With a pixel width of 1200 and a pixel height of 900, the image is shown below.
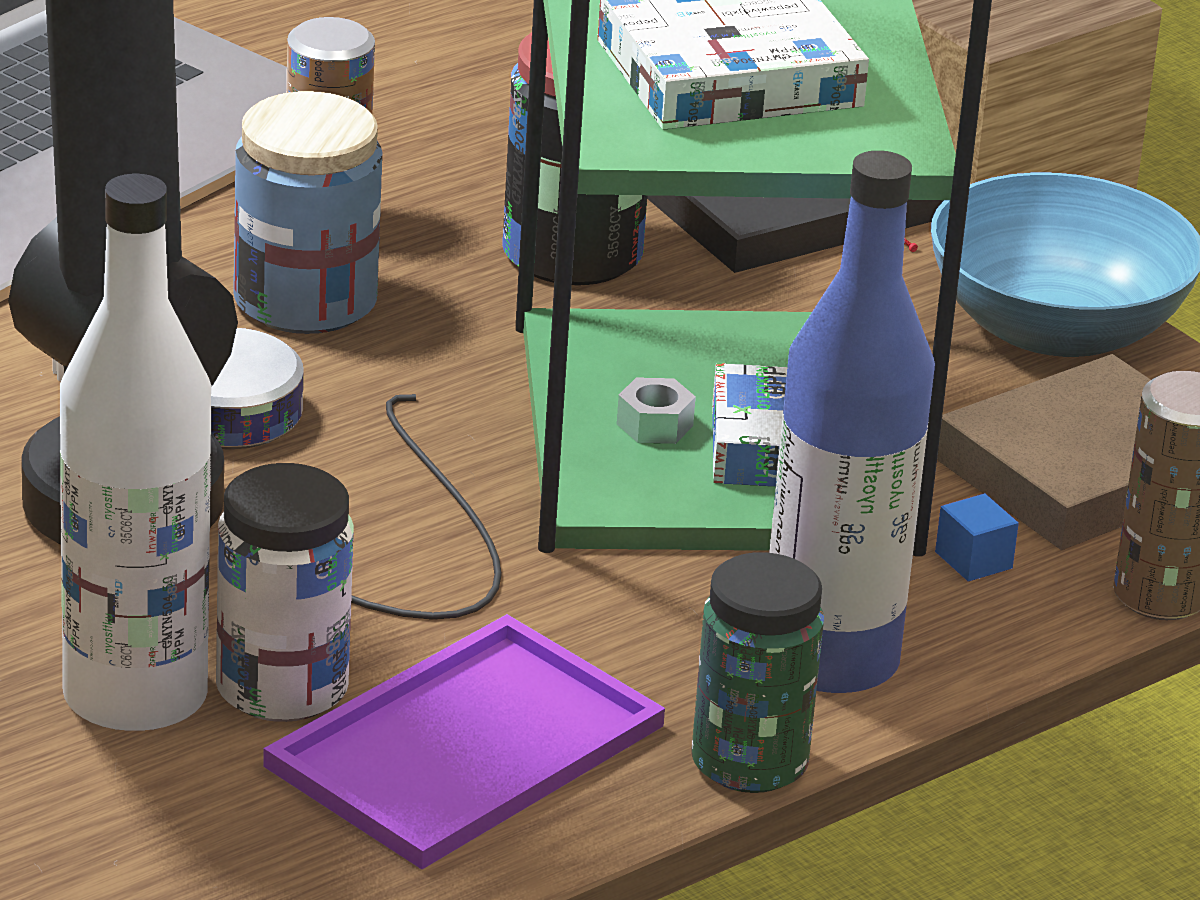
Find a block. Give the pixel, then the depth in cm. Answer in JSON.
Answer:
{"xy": [976, 537], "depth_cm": 240.2}

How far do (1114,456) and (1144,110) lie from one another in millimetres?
1768

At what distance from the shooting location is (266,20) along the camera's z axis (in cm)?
293.9

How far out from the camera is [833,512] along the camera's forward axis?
226.1cm

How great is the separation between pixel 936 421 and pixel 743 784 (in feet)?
0.879

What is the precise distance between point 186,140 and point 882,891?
3.414 ft

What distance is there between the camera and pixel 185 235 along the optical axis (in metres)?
2.690

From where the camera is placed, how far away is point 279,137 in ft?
8.354

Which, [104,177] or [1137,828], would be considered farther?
[1137,828]

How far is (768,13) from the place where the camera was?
2.390 m

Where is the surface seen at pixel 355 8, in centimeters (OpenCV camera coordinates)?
(-16.7, -30.1, 296.2)

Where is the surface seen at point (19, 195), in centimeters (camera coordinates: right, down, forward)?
(-36.0, -15.8, 269.5)

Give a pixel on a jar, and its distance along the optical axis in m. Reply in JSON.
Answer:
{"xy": [758, 672], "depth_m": 2.194}

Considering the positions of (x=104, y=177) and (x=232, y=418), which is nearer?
(x=104, y=177)

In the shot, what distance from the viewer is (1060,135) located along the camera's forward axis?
13.585 feet

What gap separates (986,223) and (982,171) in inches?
55.74

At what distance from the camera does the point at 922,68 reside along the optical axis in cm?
241.2

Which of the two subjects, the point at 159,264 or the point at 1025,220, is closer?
the point at 159,264

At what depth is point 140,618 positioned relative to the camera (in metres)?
2.218
